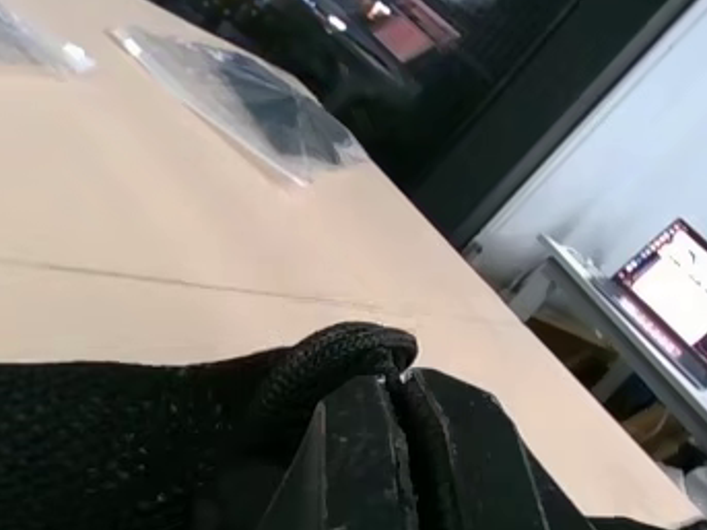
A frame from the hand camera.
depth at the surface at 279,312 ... 404 mm.
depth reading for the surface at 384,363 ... 98 mm.
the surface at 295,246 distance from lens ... 491 mm.
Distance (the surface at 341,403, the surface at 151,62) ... 522 mm.
